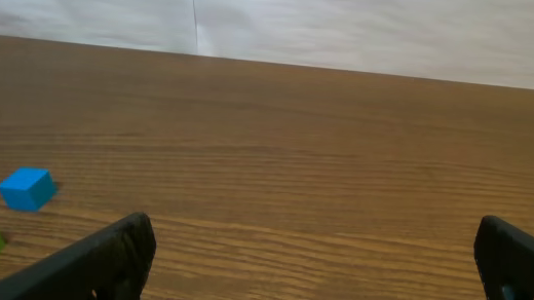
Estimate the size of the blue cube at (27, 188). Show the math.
True size ≈ 4.1 cm
Edge pixels: (14, 171), (41, 205)
Size in pixels = √((41 - 14)² + (205 - 171)²) = 43 px
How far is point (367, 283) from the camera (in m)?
0.27
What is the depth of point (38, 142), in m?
0.38
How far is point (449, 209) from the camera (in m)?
0.35
